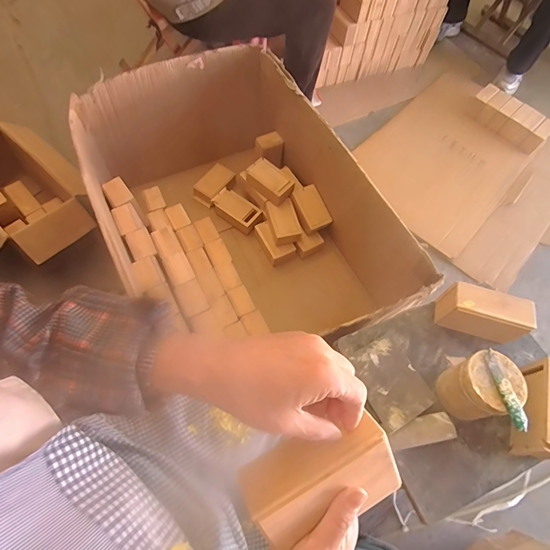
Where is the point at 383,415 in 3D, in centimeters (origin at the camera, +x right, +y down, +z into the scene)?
(15.8, 20.5, 53.1)

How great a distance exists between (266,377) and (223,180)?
0.989m

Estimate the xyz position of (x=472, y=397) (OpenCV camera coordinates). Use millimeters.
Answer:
(260, 161, 478)

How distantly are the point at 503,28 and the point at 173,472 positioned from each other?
2246mm

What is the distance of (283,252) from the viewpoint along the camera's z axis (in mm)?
1071

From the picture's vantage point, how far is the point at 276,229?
3.441 feet

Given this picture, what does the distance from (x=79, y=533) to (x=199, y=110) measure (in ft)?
3.692

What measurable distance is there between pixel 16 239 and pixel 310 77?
947 mm

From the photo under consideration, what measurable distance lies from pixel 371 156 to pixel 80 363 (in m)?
1.236

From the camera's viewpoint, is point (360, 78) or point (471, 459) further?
point (360, 78)

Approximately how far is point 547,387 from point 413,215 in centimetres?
74.7

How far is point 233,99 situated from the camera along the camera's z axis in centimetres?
110.9

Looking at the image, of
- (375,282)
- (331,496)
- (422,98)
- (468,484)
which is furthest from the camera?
(422,98)

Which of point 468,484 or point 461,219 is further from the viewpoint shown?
point 461,219

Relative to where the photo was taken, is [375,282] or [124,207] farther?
[375,282]

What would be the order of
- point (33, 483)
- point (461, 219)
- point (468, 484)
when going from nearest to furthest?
point (33, 483) → point (468, 484) → point (461, 219)

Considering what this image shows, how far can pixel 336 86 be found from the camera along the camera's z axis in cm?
150.1

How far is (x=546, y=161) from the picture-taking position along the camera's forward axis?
1.347 m

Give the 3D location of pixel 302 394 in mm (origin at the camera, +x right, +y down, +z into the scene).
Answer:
(19, 85, 259)

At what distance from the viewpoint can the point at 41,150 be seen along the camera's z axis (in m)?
1.143

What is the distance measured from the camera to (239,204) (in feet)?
3.683

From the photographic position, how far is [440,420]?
0.534 m

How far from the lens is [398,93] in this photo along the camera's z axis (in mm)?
1607
